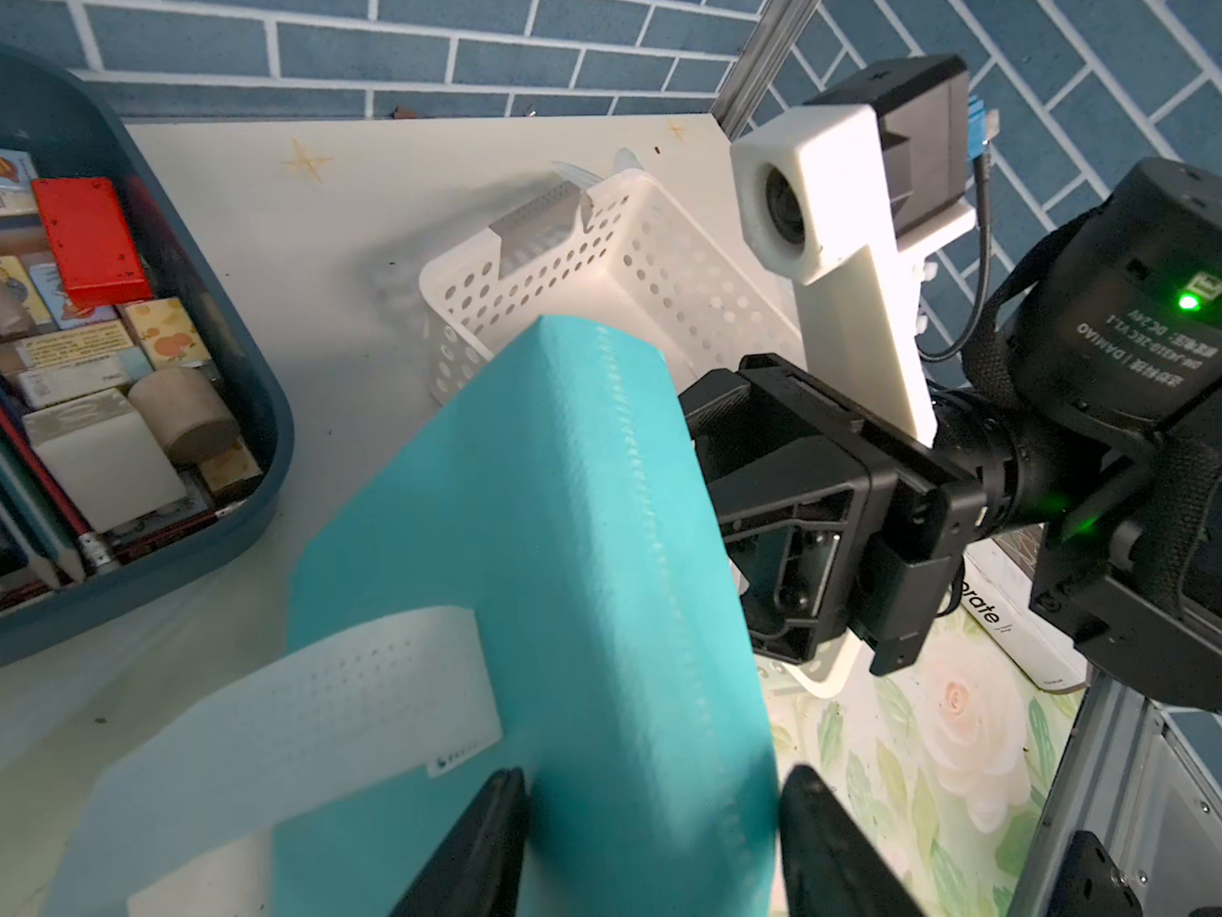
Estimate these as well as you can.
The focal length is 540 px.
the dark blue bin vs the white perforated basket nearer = The dark blue bin.
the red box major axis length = 6.2 centimeters.
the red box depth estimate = 25.5 centimeters.
